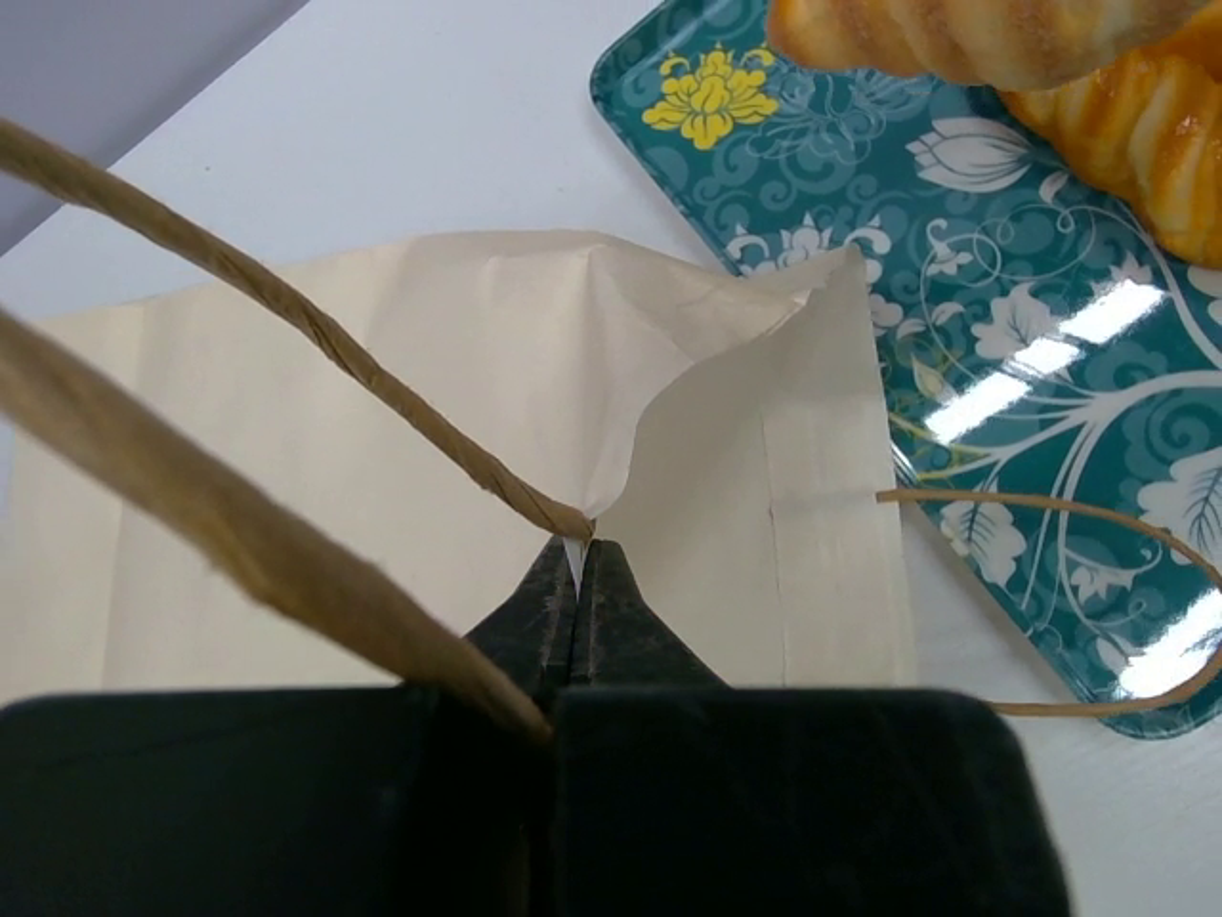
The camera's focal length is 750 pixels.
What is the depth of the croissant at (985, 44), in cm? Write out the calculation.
Physical span ≈ 9.0 cm
Edge pixels: (772, 44), (1146, 44)
Span in the image = 1146 - 772 = 374 px
Distance = focal length * physical span / span in the image = 750 * 9.0 / 374 = 18.0 cm
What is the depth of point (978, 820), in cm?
3.1
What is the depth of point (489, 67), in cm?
39.6
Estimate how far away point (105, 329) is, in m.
0.429
